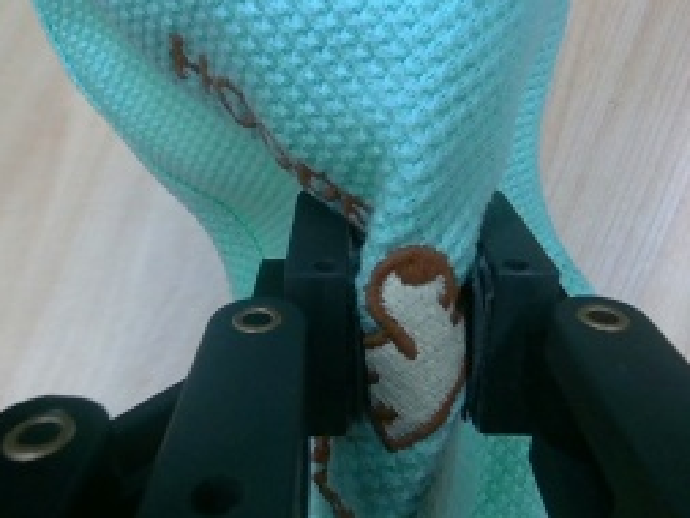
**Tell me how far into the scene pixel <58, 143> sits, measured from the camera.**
around 22.6 centimetres

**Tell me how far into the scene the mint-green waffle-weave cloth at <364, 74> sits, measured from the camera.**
around 7.8 centimetres

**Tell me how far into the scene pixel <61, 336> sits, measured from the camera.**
around 21.2 centimetres

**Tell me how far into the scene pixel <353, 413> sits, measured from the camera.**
around 8.8 centimetres

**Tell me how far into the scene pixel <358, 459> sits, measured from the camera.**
around 9.1 centimetres

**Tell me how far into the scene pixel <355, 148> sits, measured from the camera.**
around 8.4 centimetres

